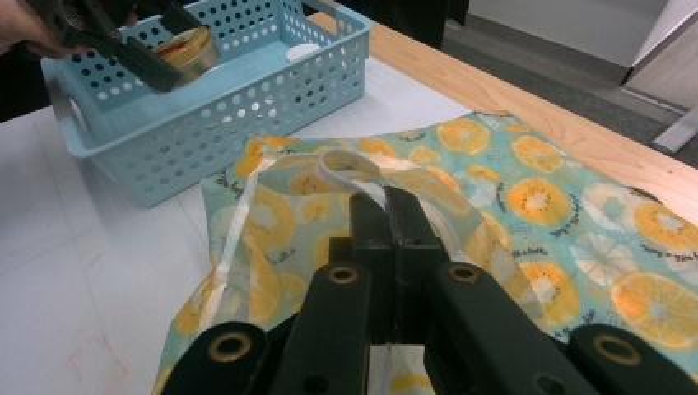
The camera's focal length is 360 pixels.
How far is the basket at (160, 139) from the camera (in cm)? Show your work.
Actual size ≈ 28.2 cm
Opposite edges: (68, 144), (368, 31)
Apparent size = √((368 − 68)² + (144 − 31)²) = 321 px
Distance from the camera = focal length × actual size / apparent size = 360 × 28.2 / 321 = 31.6 cm
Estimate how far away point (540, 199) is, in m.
0.300
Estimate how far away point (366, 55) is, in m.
0.381
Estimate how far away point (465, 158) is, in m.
0.336
